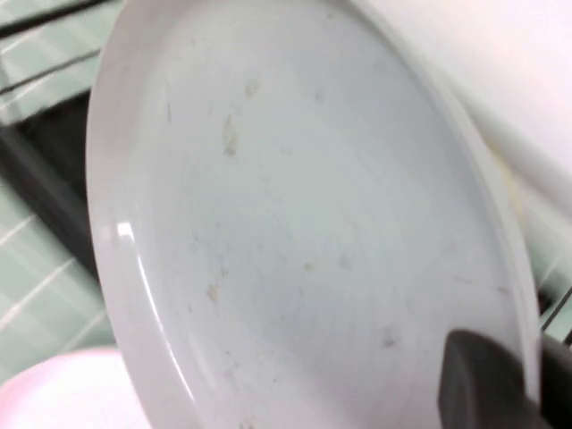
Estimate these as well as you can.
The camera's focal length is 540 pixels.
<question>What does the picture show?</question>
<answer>A close-up of a pale grey-white plate with small marks on it, its edge by a dark gripper finger.</answer>
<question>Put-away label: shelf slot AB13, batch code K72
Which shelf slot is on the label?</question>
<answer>The shelf slot is AB13.</answer>
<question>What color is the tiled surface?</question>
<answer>Pale green.</answer>
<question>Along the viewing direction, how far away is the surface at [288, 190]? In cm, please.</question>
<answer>It's 17.8 cm away.</answer>
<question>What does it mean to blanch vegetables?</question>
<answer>Boil briefly, then chill in ice water.</answer>
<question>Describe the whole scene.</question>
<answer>A pale plate with small brownish and grey marks fills most of the view, with a dark gripper part at its lower right edge. Behind it are a pale green tiled surface, some black bars and a large white object. Part of something pale pink and rounded shows at the lower left.</answer>
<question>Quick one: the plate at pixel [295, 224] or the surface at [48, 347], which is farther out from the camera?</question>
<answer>The surface at [48, 347], I'd say.</answer>
